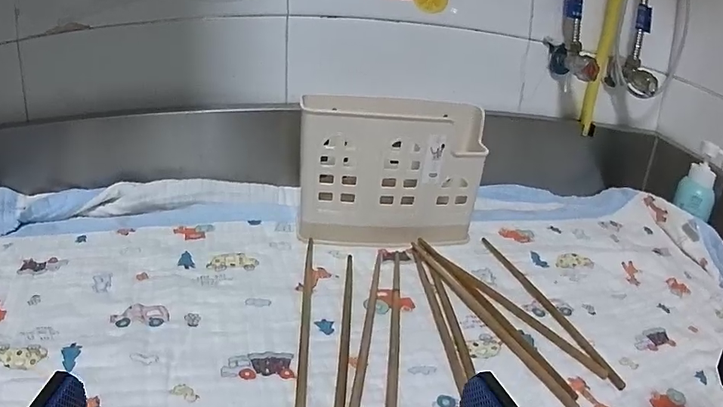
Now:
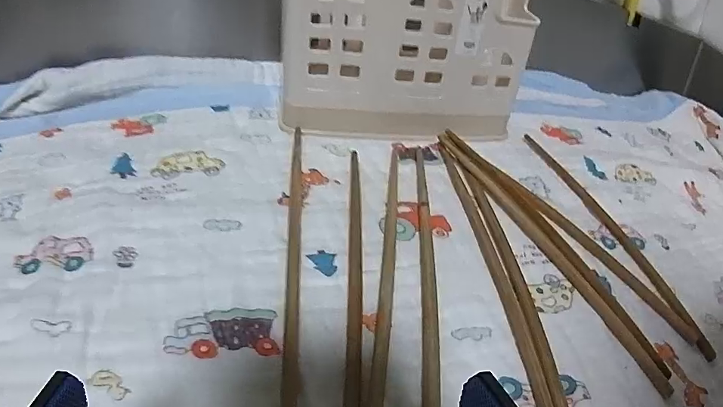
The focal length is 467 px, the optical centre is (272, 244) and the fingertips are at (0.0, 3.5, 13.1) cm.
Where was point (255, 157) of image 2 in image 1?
[280, 259]
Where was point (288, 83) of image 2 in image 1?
[303, 206]
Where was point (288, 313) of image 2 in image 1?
[300, 355]
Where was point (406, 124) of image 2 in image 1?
[389, 235]
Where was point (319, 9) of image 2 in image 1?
[326, 154]
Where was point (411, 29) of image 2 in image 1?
[391, 166]
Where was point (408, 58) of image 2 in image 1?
[388, 187]
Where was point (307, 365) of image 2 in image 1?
[312, 384]
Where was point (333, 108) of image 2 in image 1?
[336, 224]
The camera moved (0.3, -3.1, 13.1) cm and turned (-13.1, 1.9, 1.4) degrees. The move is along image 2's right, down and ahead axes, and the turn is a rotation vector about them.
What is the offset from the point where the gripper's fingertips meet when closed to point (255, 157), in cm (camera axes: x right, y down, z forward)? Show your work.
Match in image 1: (280, 259)
Lens distortion: small
Corrected for the turn = (280, 259) rotated by (13.1, -1.9, -1.4) degrees = (263, 151)
Disparity in x = 263 - 255 = 8 px, too small to triangulate
Estimated depth: about 32.0 cm
Right of the camera = (x - centre x) * depth / focal length = (255 - 272) * 32.0 / 467 = -1.2 cm
Down from the camera = (y - centre y) * depth / focal length = (157 - 244) * 32.0 / 467 = -6.0 cm
From the fingertips = (right, down, depth) - fingertips = (-1.2, -6.0, 32.0) - (0.0, 3.5, 13.1) = (-1.2, -9.5, 18.9) cm
Between the fingers? no
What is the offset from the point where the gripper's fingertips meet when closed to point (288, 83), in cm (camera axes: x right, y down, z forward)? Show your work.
Match in image 1: (303, 206)
Lens distortion: too large to triangulate
Estimated depth: about 32.1 cm
Right of the camera: about 1.1 cm
Down from the camera: about -11.6 cm
From the fingertips = (right, down, depth) - fingertips = (1.1, -11.6, 32.1) - (0.0, 3.5, 13.1) = (1.1, -15.1, 19.0) cm
Between the fingers? no
